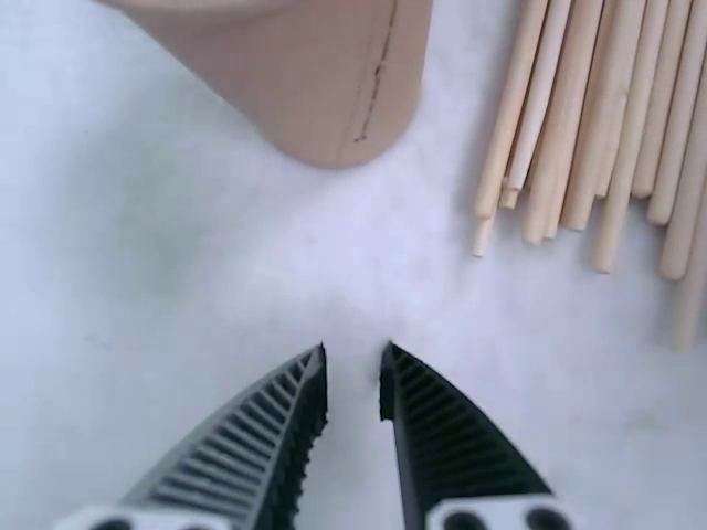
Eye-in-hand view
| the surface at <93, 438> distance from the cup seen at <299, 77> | 13.1 centimetres |
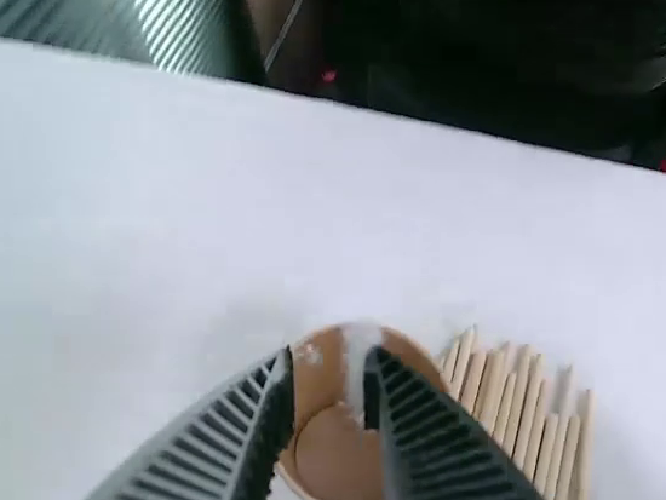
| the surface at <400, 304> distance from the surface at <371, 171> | 10.1 centimetres |
